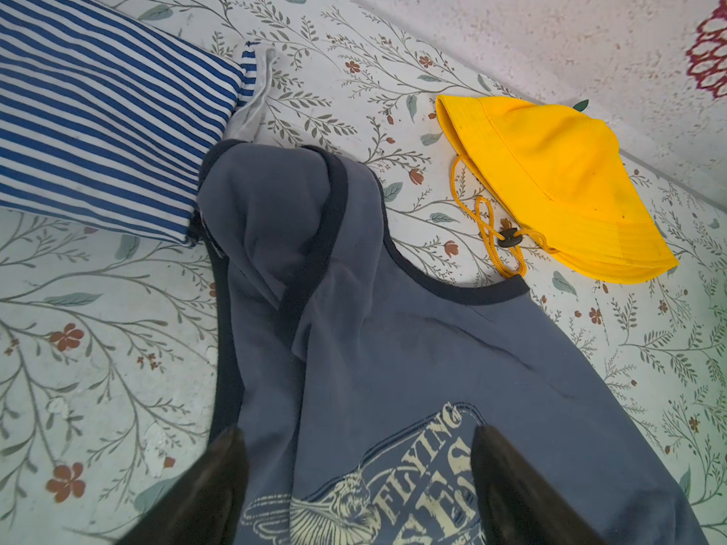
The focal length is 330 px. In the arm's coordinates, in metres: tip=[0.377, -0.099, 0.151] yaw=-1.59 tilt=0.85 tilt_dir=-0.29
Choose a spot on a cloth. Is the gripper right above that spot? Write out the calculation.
Cloth: at (386, 357)
Spot straight below the gripper: (302, 412)
Gap right in the image: about 0.061 m
Gap up in the image: about 0.034 m
Image right, in the arm's axes = (cos(yaw), sin(yaw)) = (cos(-1.59), sin(-1.59)) = (-0.019, -1.000)
Image up, in the arm's axes = (-sin(yaw), cos(yaw)) = (1.000, -0.019)
Move = gap right * image right + gap up * image up = 0.061 * (-0.019, -1.000) + 0.034 * (1.000, -0.019) = (0.033, -0.062) m
New position = tip + move = (0.377, -0.099) + (0.033, -0.062) = (0.410, -0.161) m
Length of the move = sqrt(0.033^2 + (-0.062)^2) = 0.070 m
Lined up (within 0.02 m)? 0.070 >= 0.02, so no
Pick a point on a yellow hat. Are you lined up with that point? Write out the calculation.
Yellow hat: at (541, 154)
Spot straight below the gripper: (302, 412)
Gap right in the image: about 0.230 m
Gap up in the image: about 0.224 m
Image right, in the arm's axes = (cos(yaw), sin(yaw)) = (cos(-1.59), sin(-1.59)) = (-0.019, -1.000)
Image up, in the arm's axes = (-sin(yaw), cos(yaw)) = (1.000, -0.019)
Move = gap right * image right + gap up * image up = 0.230 * (-0.019, -1.000) + 0.224 * (1.000, -0.019) = (0.220, -0.234) m
New position = tip + move = (0.377, -0.099) + (0.220, -0.234) = (0.597, -0.333) m
Length of the move = sqrt(0.220^2 + (-0.234)^2) = 0.321 m
Lined up (within 0.02 m)? 0.321 >= 0.02, so no
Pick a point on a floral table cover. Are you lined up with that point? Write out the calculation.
Floral table cover: at (72, 315)
Spot straight below the gripper: (302, 412)
Gap right in the image: about -0.145 m
Gap up in the image: about 0.055 m
Image right, in the arm's axes = (cos(yaw), sin(yaw)) = (cos(-1.59), sin(-1.59)) = (-0.019, -1.000)
Image up, in the arm's axes = (-sin(yaw), cos(yaw)) = (1.000, -0.019)
Move = gap right * image right + gap up * image up = -0.145 * (-0.019, -1.000) + 0.055 * (1.000, -0.019) = (0.058, 0.144) m
New position = tip + move = (0.377, -0.099) + (0.058, 0.144) = (0.435, 0.045) m
Length of the move = sqrt(0.058^2 + 0.144^2) = 0.155 m
Lined up (within 0.02 m)? 0.155 >= 0.02, so no
